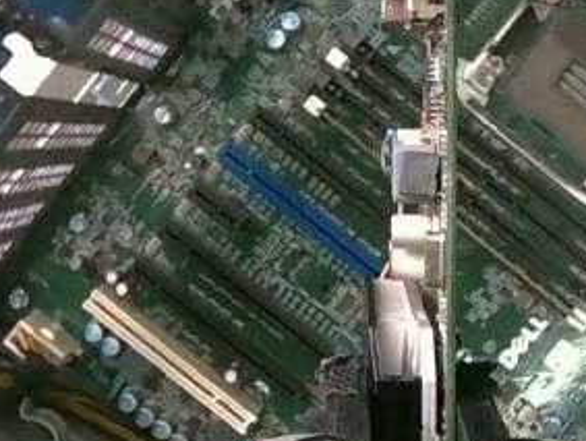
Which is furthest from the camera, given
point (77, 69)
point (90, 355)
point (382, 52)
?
point (90, 355)

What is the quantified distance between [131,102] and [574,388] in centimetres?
22.5

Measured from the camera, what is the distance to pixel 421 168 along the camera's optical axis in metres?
0.149

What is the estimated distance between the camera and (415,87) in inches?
13.27

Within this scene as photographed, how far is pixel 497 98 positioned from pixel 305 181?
89 mm

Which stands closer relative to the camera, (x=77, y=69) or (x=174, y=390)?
(x=77, y=69)

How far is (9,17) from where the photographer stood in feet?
0.780

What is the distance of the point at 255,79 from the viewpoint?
346mm

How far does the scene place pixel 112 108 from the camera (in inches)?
13.09

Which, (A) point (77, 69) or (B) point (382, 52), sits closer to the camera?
(A) point (77, 69)

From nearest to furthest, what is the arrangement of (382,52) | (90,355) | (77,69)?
(77,69)
(382,52)
(90,355)

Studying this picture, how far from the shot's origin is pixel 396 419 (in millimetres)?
138

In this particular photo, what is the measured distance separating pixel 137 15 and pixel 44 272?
0.135 meters

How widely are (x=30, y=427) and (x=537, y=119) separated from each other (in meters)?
0.235

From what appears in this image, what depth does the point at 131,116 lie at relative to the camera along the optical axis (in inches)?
13.88

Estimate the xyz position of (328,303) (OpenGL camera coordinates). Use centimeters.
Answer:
(1.5, -3.5, -35.2)

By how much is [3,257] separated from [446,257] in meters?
0.253

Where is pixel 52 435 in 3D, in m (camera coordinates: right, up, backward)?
(-0.091, -0.081, -0.326)

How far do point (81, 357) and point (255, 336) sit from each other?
7.5 cm

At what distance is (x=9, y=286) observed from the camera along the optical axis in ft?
1.190

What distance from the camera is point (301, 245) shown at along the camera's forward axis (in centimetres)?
35.1

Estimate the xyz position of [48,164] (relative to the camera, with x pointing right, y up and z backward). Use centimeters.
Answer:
(-9.0, 2.1, -31.1)
